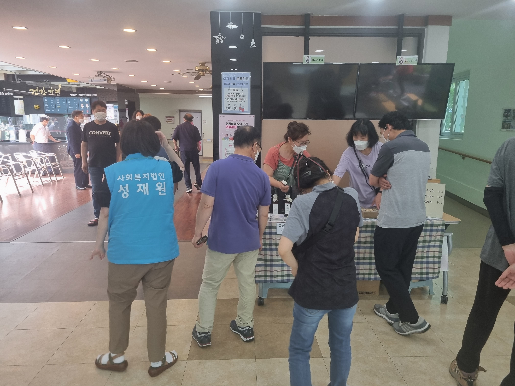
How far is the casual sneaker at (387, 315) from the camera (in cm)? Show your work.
Opposite edges: (375, 304), (397, 321)
Real size parallel to the image plane: about 22.7 cm
Apparent size = sqrt((397 - 375)^2 + (321 - 304)^2) = 28 px
Focal length: about 390 px
Distance from the camera = focal length * real size / apparent size = 390 * 22.7 / 28 = 316.2 cm
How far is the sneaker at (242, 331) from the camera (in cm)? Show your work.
Opposite edges: (229, 326), (254, 336)
Real size parallel to the image plane: about 19.3 cm
Apparent size = sqrt((254 - 229)^2 + (336 - 326)^2) = 27 px
Distance from the camera = focal length * real size / apparent size = 390 * 19.3 / 27 = 278.8 cm
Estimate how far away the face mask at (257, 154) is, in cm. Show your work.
Opposite edges: (256, 142), (255, 162)
Real size parallel to the image plane: about 14.2 cm
Apparent size = sqrt((256 - 255)^2 + (162 - 142)^2) = 20 px
Distance from the camera = focal length * real size / apparent size = 390 * 14.2 / 20 = 276.9 cm
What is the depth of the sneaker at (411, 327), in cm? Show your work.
Opposite edges: (394, 330), (429, 323)
Real size parallel to the image plane: about 26.0 cm
Apparent size = sqrt((429 - 394)^2 + (330 - 323)^2) = 36 px
Distance from the camera = focal length * real size / apparent size = 390 * 26.0 / 36 = 281.7 cm
